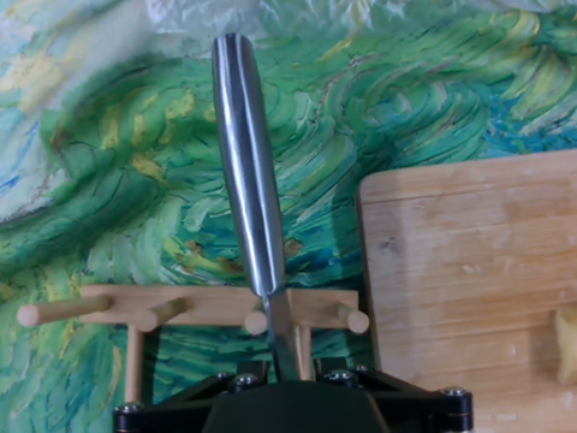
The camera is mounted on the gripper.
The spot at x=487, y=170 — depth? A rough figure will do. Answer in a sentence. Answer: It's about 12 inches away.
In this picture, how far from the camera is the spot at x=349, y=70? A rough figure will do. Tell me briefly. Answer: Depth: 13 inches.
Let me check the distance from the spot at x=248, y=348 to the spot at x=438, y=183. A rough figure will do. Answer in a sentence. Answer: I get 6 inches.
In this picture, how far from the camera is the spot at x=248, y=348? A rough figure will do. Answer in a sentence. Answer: It's roughly 12 inches from the lens.
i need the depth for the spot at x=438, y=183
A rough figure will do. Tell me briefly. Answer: Depth: 12 inches.
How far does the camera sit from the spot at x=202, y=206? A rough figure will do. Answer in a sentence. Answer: It's roughly 13 inches from the lens.
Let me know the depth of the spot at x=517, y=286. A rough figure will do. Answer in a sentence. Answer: It's roughly 12 inches from the lens.
